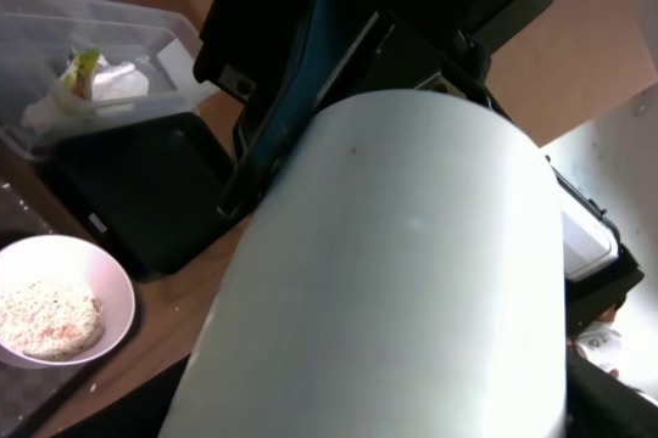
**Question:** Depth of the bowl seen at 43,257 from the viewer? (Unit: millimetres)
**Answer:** 355 mm

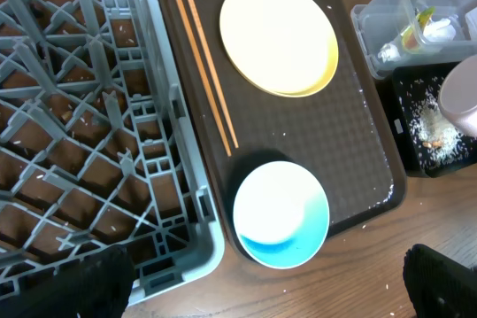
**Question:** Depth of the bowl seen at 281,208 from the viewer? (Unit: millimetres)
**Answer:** 369 mm

